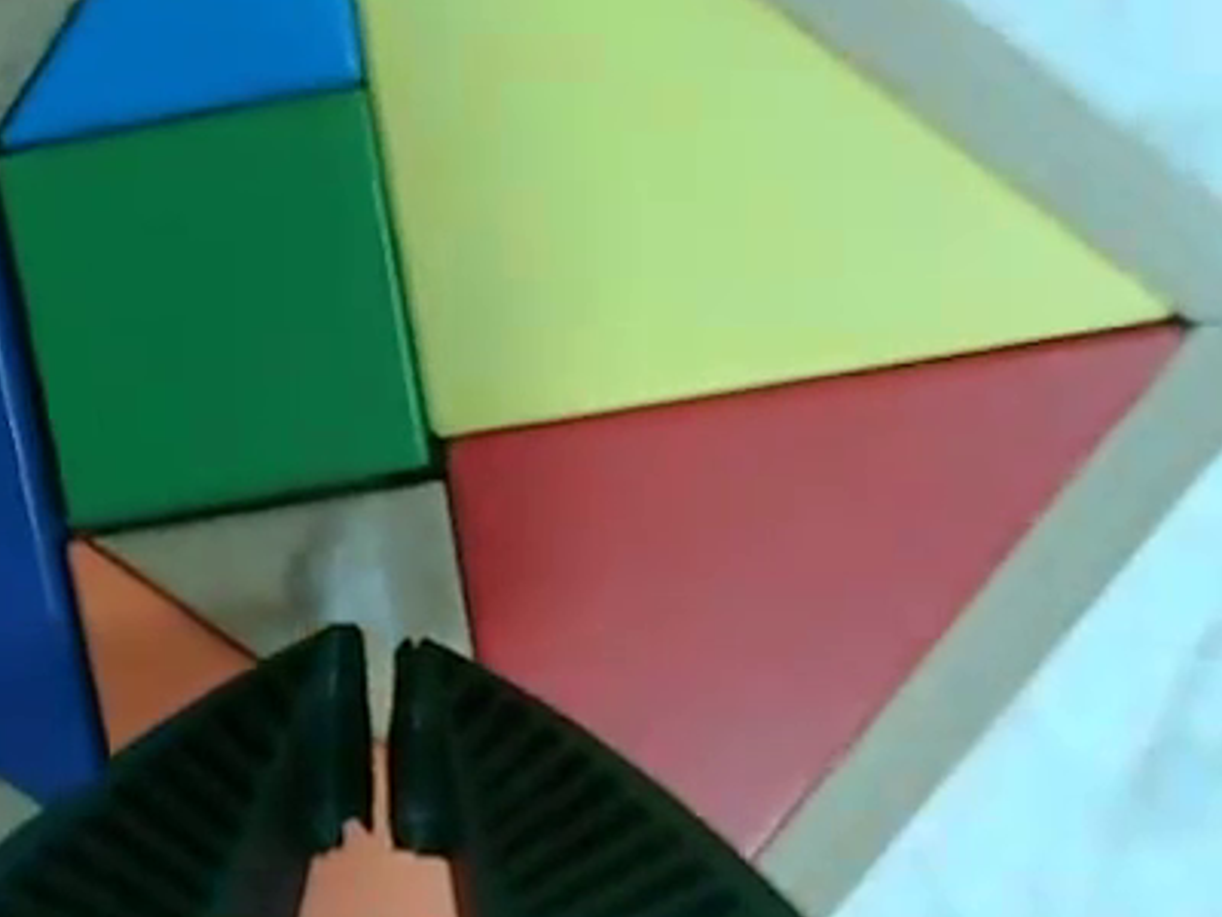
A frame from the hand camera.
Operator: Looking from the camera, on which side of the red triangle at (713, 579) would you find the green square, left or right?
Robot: Left
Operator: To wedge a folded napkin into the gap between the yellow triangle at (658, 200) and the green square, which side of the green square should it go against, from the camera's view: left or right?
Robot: Right
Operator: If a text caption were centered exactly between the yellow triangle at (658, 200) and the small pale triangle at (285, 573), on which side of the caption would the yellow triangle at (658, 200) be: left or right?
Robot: Right
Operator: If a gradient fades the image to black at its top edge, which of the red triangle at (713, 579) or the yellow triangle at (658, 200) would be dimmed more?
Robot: The yellow triangle
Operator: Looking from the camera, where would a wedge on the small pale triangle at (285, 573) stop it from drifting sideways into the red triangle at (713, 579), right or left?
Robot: Right
